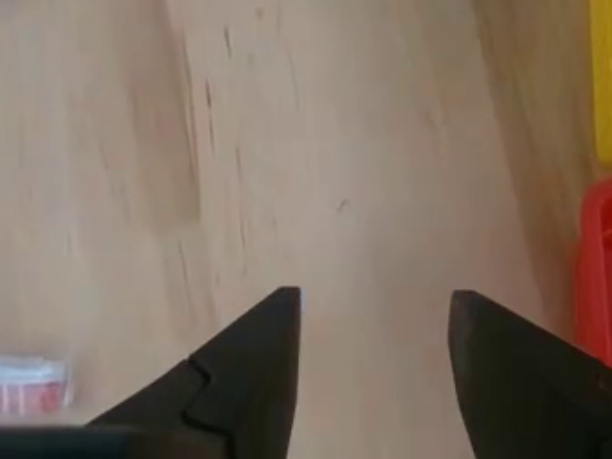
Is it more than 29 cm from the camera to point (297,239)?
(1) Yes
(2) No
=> 2
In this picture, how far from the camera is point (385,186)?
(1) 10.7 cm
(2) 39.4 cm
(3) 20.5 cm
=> 3
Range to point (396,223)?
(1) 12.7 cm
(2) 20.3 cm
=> 2
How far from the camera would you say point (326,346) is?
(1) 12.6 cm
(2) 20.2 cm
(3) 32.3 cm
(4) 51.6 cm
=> 2
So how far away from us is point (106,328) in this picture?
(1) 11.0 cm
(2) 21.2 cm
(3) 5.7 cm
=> 2
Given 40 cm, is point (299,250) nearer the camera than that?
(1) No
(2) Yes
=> 2
